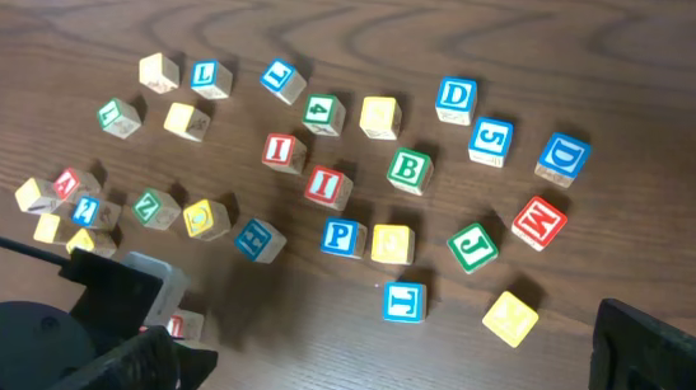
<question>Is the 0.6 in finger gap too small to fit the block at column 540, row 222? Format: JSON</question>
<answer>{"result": true}</answer>
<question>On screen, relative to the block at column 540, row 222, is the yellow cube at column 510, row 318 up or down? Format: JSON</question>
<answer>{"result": "down"}</answer>
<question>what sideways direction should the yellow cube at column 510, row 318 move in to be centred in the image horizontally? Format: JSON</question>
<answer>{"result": "left"}</answer>
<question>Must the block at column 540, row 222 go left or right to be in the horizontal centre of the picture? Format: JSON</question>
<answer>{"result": "left"}</answer>
